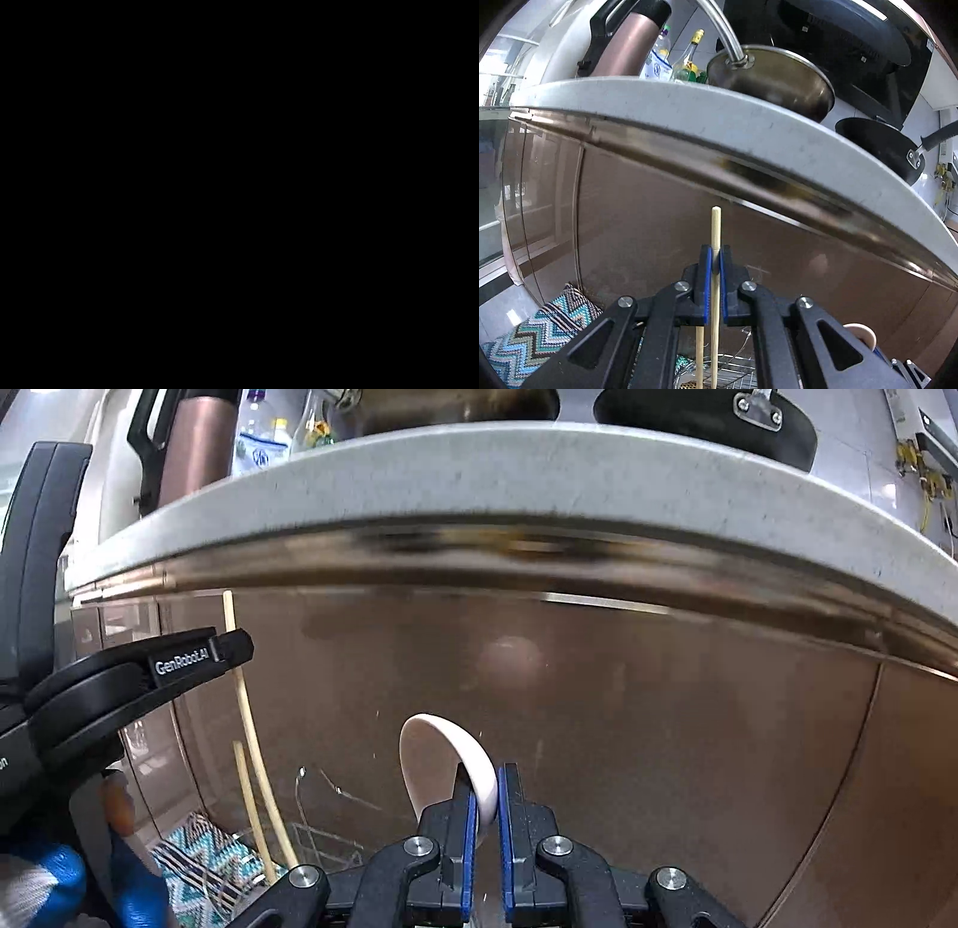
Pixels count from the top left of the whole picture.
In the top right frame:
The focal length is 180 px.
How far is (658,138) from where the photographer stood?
147 millimetres

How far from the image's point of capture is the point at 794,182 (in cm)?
13.2

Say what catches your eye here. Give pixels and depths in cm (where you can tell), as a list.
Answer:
- zigzag cloth (539, 335)
- steel pan (772, 81): 28.1 cm
- black pan (880, 143)
- wire rack (733, 371)
- wooden chopstick (716, 227): 12.0 cm
- thermos (623, 45)

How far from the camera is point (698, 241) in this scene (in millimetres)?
159

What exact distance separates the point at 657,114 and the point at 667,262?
0.139 metres

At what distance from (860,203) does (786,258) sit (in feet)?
0.269

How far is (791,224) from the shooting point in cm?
14.0

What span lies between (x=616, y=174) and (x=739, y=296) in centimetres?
15.8

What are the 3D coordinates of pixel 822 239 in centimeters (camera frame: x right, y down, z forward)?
(9.1, 3.2, 13.6)

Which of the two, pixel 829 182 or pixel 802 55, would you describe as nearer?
pixel 829 182

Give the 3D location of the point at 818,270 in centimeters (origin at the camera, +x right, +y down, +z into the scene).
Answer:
(9.4, 6.4, 14.3)

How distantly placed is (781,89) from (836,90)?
0.479 meters

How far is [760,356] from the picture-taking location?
42 mm

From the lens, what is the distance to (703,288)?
7.8 cm

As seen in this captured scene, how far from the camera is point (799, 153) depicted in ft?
0.407

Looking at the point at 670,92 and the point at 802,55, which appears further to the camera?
the point at 802,55

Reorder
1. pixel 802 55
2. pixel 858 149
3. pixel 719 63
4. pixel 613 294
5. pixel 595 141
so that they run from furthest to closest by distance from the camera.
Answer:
pixel 802 55, pixel 719 63, pixel 613 294, pixel 595 141, pixel 858 149

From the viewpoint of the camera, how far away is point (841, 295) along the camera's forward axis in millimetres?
143
